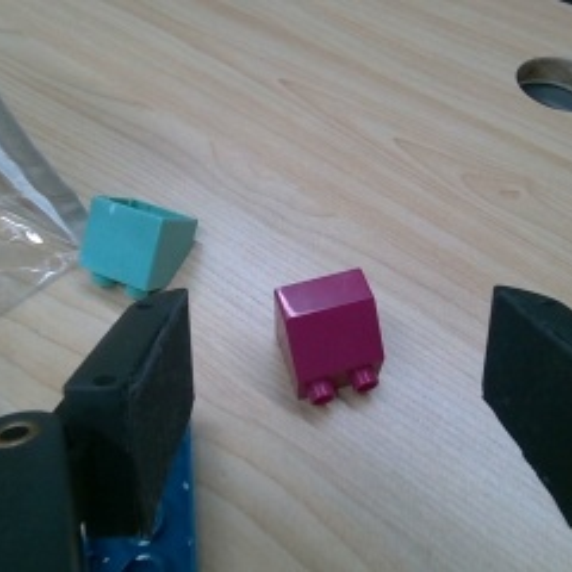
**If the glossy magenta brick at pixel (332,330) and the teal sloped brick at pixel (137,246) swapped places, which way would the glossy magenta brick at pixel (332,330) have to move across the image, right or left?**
left

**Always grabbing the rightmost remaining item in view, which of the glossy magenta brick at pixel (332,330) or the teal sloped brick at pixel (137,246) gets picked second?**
the teal sloped brick

